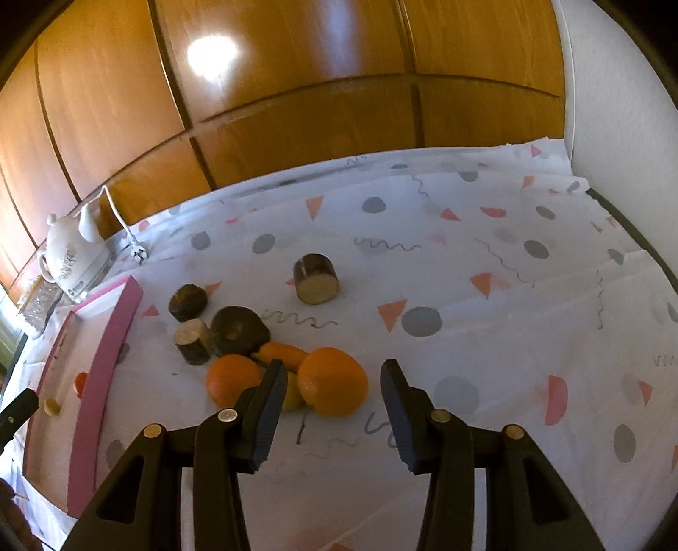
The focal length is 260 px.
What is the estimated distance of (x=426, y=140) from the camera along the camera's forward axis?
381mm

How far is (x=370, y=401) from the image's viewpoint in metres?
0.15

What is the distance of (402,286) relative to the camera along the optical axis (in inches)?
8.33

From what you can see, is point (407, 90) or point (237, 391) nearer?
point (237, 391)

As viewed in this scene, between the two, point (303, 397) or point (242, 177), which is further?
point (242, 177)

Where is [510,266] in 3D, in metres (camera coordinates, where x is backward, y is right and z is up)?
(-0.199, 0.164, 0.026)

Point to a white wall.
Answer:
[623,106]

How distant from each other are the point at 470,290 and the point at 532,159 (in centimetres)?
35.6

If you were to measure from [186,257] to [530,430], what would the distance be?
399 millimetres

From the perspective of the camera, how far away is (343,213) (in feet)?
0.99

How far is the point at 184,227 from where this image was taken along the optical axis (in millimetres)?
395

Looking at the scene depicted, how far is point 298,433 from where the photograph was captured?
142 millimetres

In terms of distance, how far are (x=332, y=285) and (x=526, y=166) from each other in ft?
1.37

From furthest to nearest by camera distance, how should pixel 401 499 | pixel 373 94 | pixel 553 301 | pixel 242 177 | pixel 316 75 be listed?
pixel 242 177
pixel 373 94
pixel 316 75
pixel 553 301
pixel 401 499

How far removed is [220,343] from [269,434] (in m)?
0.12

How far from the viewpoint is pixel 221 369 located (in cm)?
14.6

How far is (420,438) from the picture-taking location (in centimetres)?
6.9

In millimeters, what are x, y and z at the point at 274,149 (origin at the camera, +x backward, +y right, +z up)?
(-390, -100, 250)
